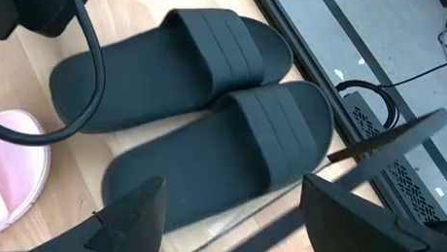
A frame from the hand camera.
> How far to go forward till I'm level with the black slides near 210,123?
18.4 cm
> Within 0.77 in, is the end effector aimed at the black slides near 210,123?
no
